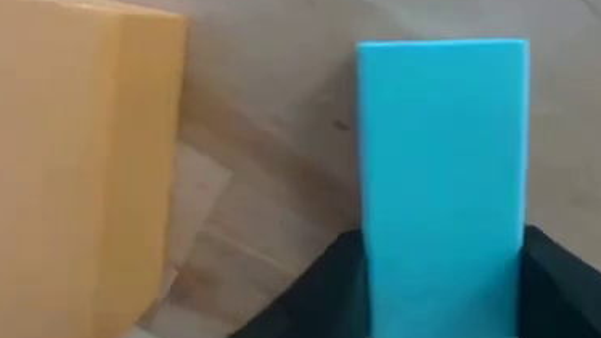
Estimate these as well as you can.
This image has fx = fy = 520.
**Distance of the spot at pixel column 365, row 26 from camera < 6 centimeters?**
Nope.

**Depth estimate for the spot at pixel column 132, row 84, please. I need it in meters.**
0.086 meters.

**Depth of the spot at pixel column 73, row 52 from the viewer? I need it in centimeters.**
8.0 centimeters.

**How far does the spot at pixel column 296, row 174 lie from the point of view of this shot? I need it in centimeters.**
11.0 centimeters.

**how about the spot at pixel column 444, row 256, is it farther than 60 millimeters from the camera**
Yep.

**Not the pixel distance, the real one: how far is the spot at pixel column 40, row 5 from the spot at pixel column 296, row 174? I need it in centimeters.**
5.3 centimeters.

